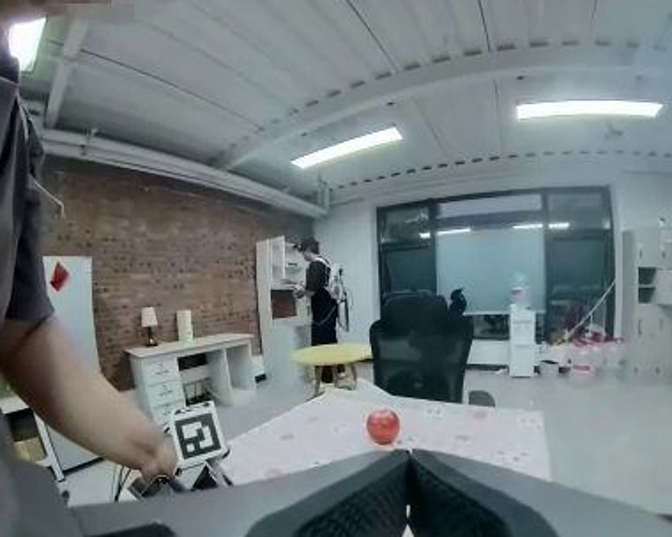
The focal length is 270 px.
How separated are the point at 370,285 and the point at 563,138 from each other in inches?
133.65

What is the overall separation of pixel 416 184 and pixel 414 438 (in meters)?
3.93

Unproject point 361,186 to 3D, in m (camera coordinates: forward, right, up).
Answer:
(4.458, 0.388, 1.365)

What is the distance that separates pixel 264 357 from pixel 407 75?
3.65 metres

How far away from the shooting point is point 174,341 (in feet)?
9.44

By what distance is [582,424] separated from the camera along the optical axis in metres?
1.28

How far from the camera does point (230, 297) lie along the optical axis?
3.58 m

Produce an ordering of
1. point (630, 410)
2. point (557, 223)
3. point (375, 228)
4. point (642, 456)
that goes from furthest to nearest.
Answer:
point (375, 228)
point (557, 223)
point (630, 410)
point (642, 456)

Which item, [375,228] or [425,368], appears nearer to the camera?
[425,368]

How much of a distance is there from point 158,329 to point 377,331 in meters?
2.62

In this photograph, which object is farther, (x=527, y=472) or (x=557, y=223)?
(x=557, y=223)

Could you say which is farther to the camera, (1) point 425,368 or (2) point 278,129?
(2) point 278,129

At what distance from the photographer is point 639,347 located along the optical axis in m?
1.65

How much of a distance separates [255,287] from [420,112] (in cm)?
301.2

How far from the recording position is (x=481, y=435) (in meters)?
0.48

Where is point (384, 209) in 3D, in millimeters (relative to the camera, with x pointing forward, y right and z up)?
(4526, 792, 1018)

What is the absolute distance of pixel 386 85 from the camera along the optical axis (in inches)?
81.43

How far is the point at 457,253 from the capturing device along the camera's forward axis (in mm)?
3750

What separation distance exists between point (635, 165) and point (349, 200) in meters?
4.32

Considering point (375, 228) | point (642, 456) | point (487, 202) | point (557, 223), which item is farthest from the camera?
point (375, 228)

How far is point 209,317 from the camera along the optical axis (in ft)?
10.80

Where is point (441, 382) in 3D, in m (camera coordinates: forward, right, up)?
(1.075, 0.468, -0.519)

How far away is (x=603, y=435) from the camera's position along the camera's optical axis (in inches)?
41.96
